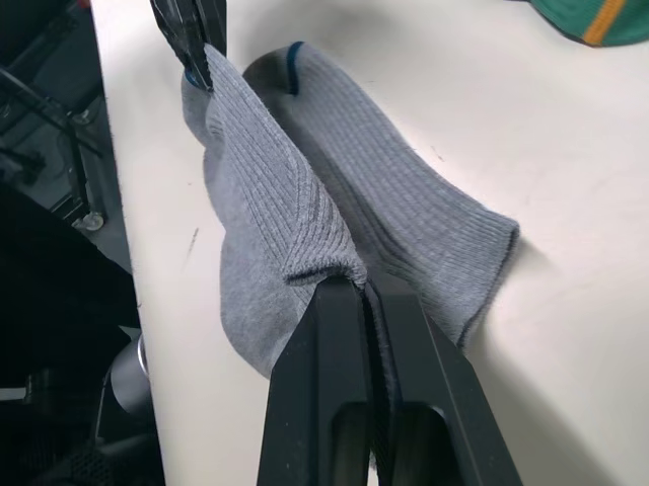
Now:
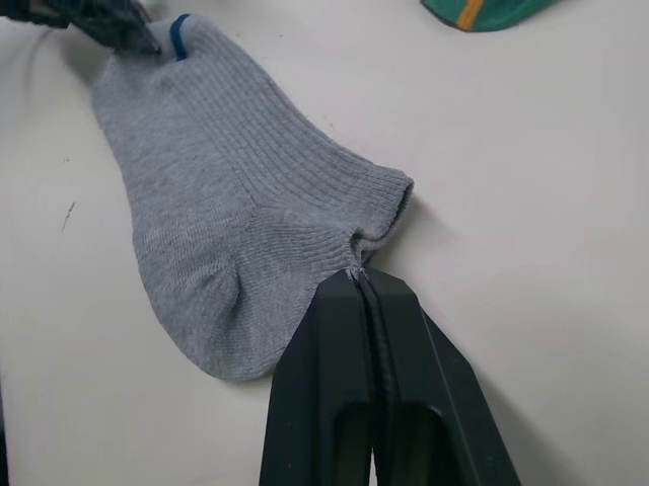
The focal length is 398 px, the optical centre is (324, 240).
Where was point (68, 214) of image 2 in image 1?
[193, 238]
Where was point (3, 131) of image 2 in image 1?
[136, 157]
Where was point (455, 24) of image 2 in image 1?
[581, 39]
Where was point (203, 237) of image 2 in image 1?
hidden
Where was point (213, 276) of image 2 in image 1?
hidden
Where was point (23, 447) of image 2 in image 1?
[171, 446]
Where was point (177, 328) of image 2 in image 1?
hidden
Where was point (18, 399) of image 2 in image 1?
[164, 404]
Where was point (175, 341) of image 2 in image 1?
hidden
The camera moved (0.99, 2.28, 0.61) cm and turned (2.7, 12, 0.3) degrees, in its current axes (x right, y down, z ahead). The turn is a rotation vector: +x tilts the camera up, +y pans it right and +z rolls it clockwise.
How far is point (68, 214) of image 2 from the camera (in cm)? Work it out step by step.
Same point in image 1: (193, 238)
Lens distortion: small
Without the rotation = (193, 238) rotated by (-2.7, -12, -0.3) degrees = (92, 259)
Parallax in y = 259 - 214 = 45 px
Pixels from centre = 259 - 240 = 19 px
Depth = (focal length * move down - pixels from centre * move ahead) / parallax = (398 * 2.28 - 19 * 0.61) / 45 = (907.44 - 11.59) / 45 = 895.85 / 45 = 19.9 cm
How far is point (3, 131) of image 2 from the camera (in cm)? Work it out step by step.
Same point in image 1: (136, 157)
Lens distortion: small
Without the rotation = (136, 157) rotated by (-2.7, -12, -0.3) degrees = (23, 168)
Parallax in y = 168 - 131 = 37 px
Pixels from centre = 168 - 240 = -72 px
Depth = (focal length * move down - pixels from centre * move ahead) / parallax = (398 * 2.28 - (-72) * 0.61) / 37 = (907.44 - (-43.92)) / 37 = 951.36 / 37 = 25.7 cm
